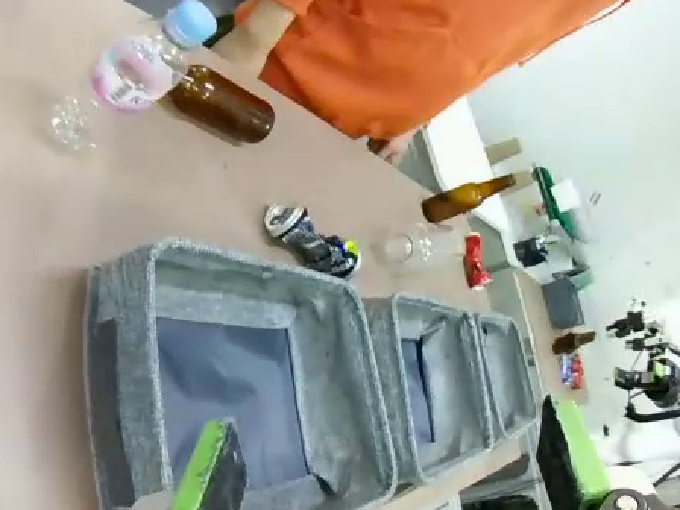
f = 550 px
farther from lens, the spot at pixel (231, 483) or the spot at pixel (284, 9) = The spot at pixel (284, 9).
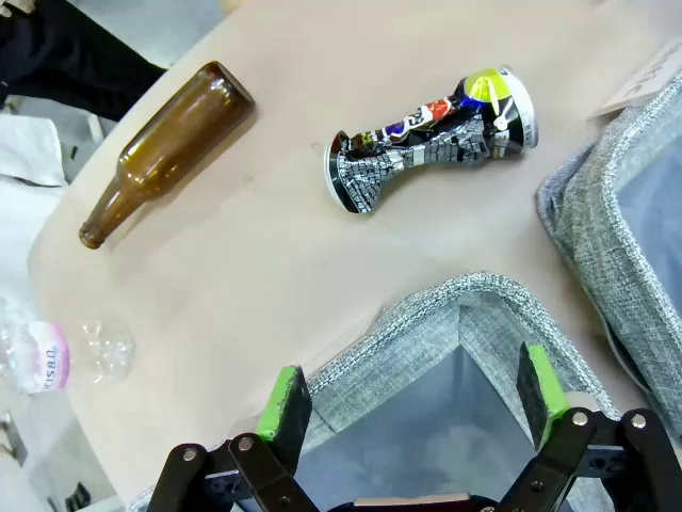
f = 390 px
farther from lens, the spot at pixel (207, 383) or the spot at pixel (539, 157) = The spot at pixel (207, 383).
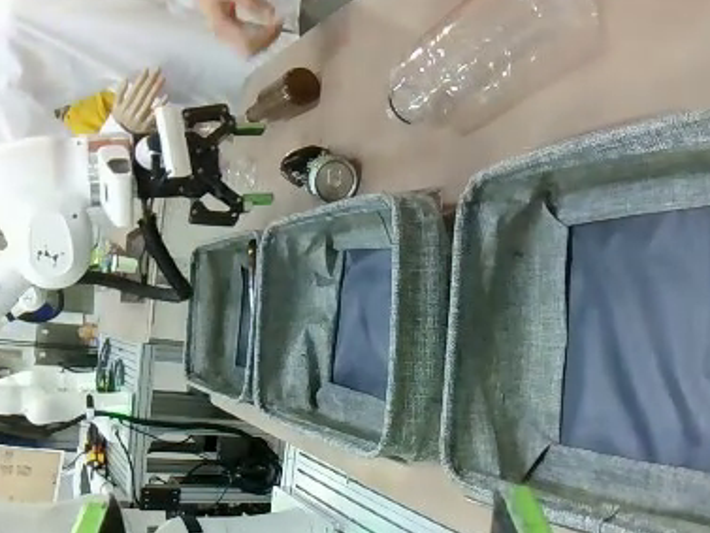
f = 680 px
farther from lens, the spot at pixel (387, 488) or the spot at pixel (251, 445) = The spot at pixel (251, 445).
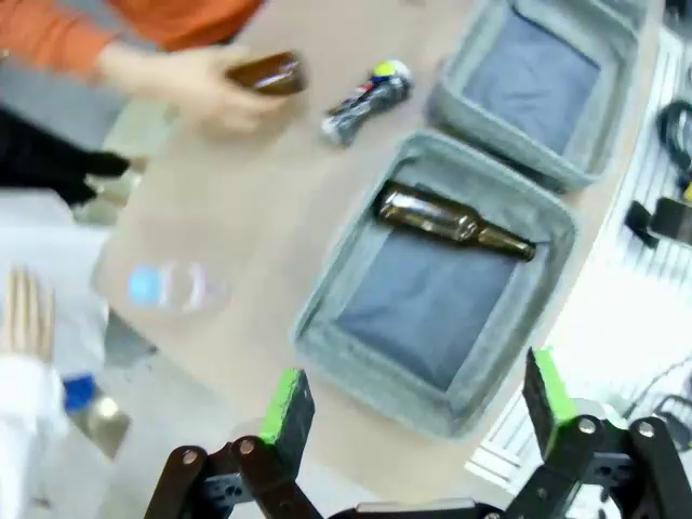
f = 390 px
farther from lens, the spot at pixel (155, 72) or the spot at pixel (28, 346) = The spot at pixel (155, 72).
